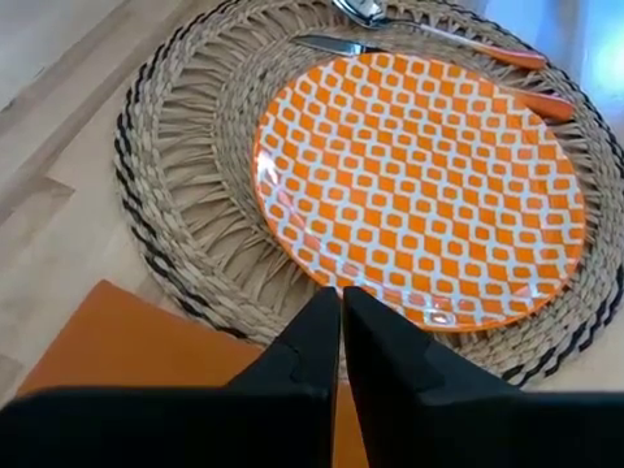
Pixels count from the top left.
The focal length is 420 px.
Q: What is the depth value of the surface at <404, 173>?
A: 28.6 cm
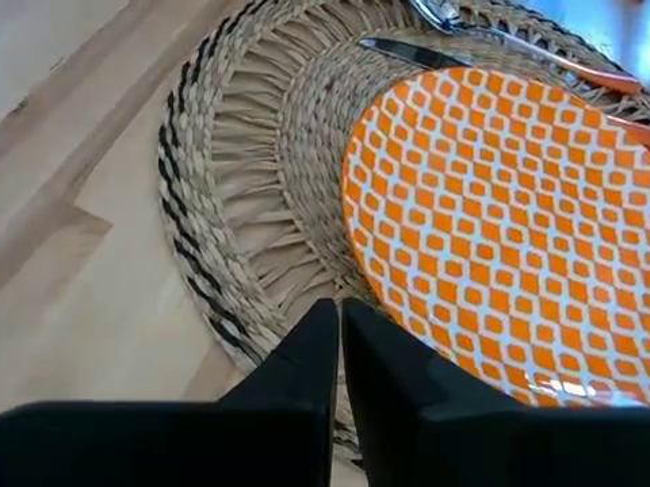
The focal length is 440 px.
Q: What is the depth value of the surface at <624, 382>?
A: 21.9 cm
